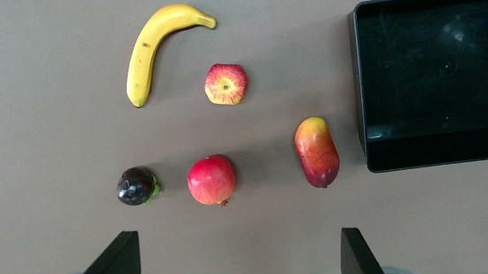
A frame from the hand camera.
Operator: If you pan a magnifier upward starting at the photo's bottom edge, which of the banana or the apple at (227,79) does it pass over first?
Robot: the apple
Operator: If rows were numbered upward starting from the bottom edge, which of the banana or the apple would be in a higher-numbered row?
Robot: the banana
